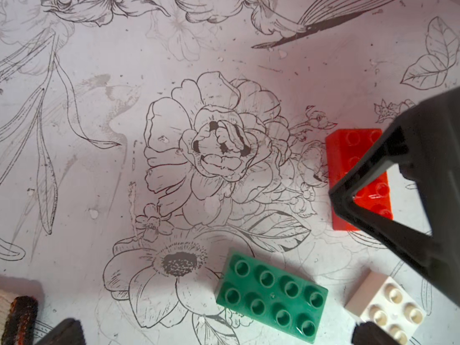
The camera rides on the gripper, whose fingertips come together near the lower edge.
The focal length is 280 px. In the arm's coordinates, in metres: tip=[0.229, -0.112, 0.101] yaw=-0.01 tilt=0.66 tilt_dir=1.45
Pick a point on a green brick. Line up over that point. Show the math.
Green brick: pixel (260, 291)
Where the gripper would land: (209, 286)
Offset right in the picture ~ 0.030 m
Offset up in the picture ~ 0.000 m
Picture right, in the arm's axes = (cos(yaw), sin(yaw)) = (cos(-0.01), sin(-0.01)) = (1.000, -0.010)
Picture up, in the arm's axes = (-sin(yaw), cos(yaw)) = (0.010, 1.000)
Move = offset right * picture right + offset up * picture up = 0.030 * (1.000, -0.010) + 0.000 * (0.010, 1.000) = (0.030, 0.000) m
Goal = tip + move = (0.229, -0.112) + (0.030, 0.000) = (0.259, -0.112) m
Distance to move = sqrt(0.030**2 + 0.000**2) = 0.030 m
Already lined up (within 0.02 m)? 0.030 >= 0.02, so no
